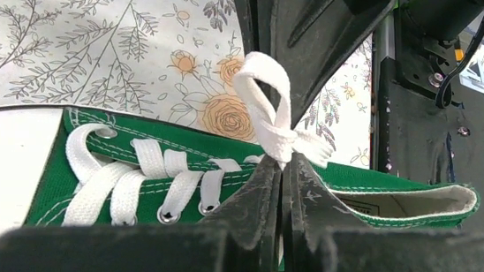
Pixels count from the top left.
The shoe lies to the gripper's left.
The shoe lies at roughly 0.155 m from the camera.
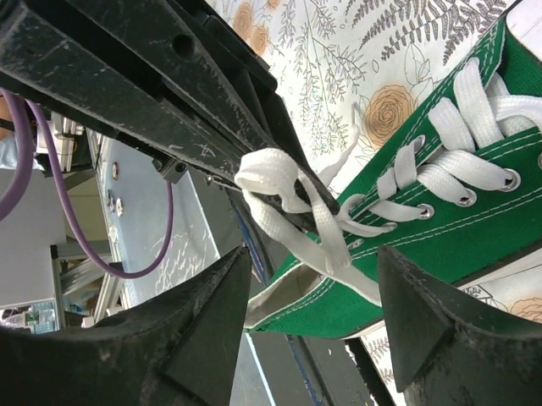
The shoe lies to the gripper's right.
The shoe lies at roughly 0.134 m from the camera.
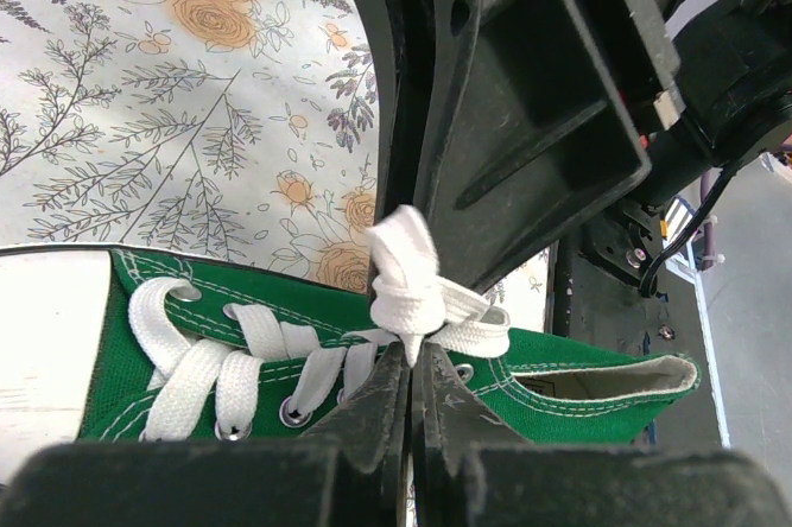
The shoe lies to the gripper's left.
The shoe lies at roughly 0.132 m from the camera.
